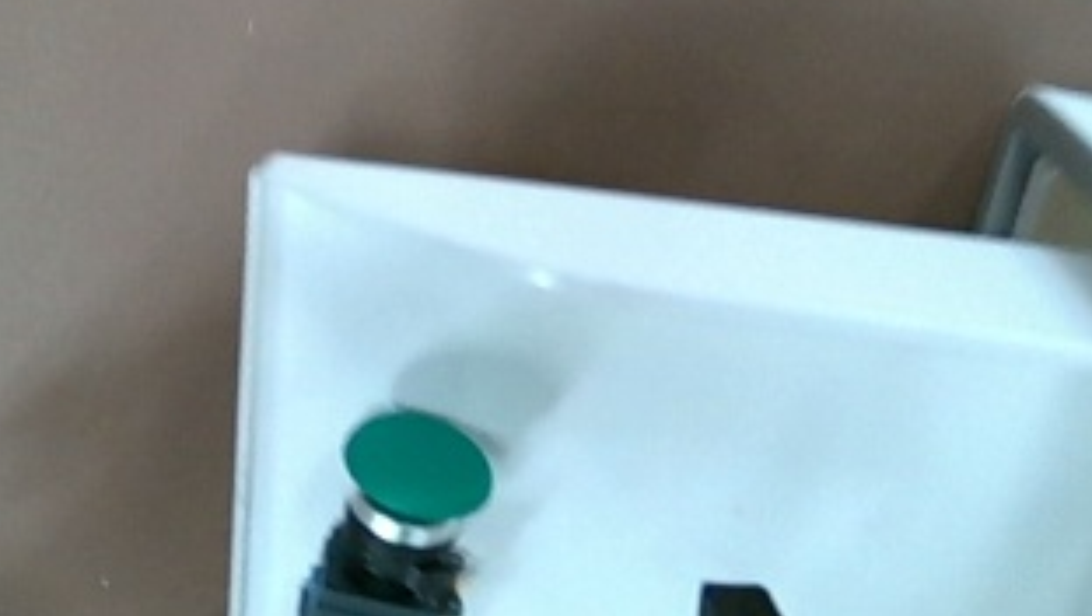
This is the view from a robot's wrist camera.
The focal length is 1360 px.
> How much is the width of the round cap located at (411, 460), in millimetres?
Around 30 mm, I'd say.
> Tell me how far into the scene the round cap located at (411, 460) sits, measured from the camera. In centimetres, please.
It's roughly 30.9 cm from the lens.
